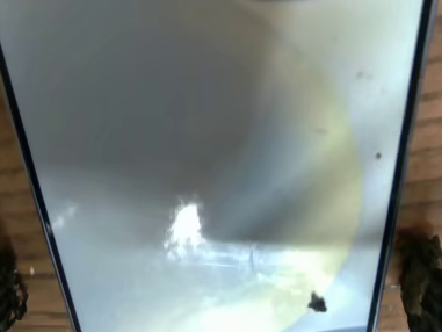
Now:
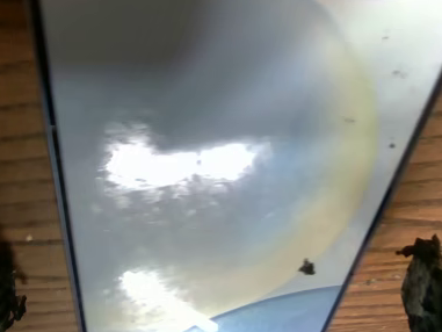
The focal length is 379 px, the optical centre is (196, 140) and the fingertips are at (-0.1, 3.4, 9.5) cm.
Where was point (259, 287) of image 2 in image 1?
[270, 326]
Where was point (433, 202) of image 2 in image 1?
out of view
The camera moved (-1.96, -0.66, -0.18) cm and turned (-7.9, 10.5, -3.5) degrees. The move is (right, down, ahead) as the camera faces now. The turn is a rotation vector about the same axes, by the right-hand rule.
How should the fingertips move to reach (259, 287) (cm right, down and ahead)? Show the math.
Match in image 1: (270, 326)
Lens distortion: small
With the camera's turn undone = (270, 326) rotated by (7.9, -10.5, 3.5) degrees = (188, 264)
Shift in x = 188 - 259 = -71 px
Pixels from centre = 188 - 196 = -8 px
Depth = (focal length * move right - pixels from centre * move ahead) / shift = (379 * (-1.96) - (-8) * (-0.18)) / (-71) = (-742.84 - 1.44) / (-71) = -744.28 / (-71) = 10.5 cm
Right of the camera = (x - centre x) * depth / focal length = (259 - 196) * 10.5 / 379 = 1.7 cm
Down from the camera = (y - centre y) * depth / focal length = (287 - 140) * 10.5 / 379 = 4.1 cm
Offset = (right, down, depth) - fingertips = (1.7, 4.1, 10.5) - (-0.1, 3.4, 9.5) = (1.8, 0.7, 1.0) cm
Would closing now pinch that exact spot? maybe
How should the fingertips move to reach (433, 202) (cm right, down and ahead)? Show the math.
Match in image 1: out of view, so can't triangulate
Estimated depth ≈ 10.5 cm
Right of the camera = (x - centre x) * depth / focal length = (433 - 196) * 10.5 / 379 = 6.6 cm
Down from the camera = (y - centre y) * depth / focal length = (202 - 140) * 10.5 / 379 = 1.7 cm
Offset = (right, down, depth) - fingertips = (6.6, 1.7, 10.5) - (-0.1, 3.4, 9.5) = (6.7, -1.7, 1.0) cm
Would closing now pinch that exact spot? no
